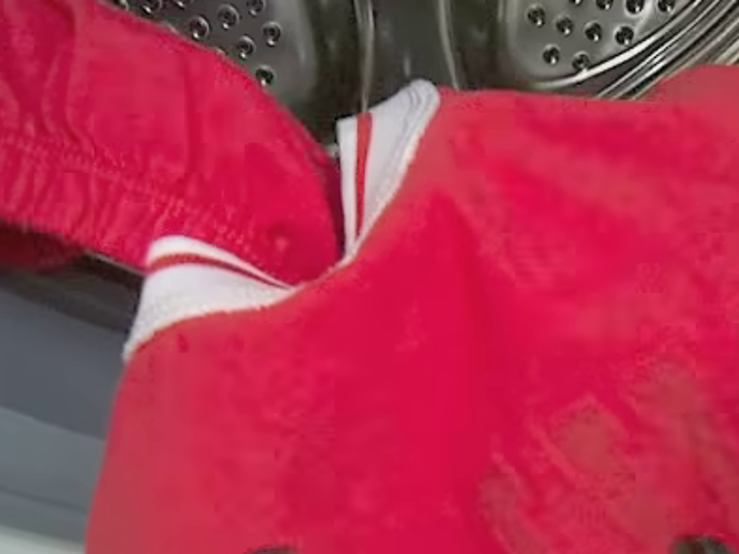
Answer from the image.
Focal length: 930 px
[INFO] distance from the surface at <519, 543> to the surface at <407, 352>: 0.033 meters
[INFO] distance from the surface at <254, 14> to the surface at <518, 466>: 0.361 meters
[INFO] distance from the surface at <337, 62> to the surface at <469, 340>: 0.352 meters
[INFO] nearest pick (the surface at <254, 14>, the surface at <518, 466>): the surface at <518, 466>
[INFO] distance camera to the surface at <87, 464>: 0.166 meters
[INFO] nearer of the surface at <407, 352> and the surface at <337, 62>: the surface at <407, 352>
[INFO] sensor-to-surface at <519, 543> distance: 0.130 meters
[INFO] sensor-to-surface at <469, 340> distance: 0.135 meters
